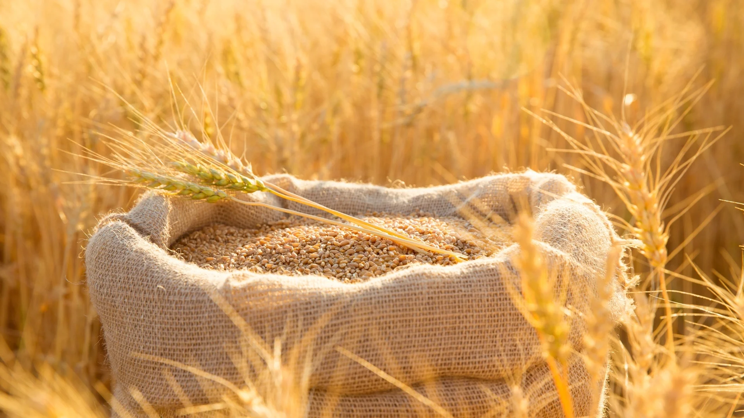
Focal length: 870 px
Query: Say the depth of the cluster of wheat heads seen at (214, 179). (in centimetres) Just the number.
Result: 54.9
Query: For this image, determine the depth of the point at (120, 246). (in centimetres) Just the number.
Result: 51.4
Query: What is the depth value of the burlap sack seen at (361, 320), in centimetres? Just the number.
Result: 47.0
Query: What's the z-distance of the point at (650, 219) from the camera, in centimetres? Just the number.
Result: 47.9
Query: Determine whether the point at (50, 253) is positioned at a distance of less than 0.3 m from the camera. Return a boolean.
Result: False
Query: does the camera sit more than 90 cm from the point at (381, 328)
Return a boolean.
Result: False
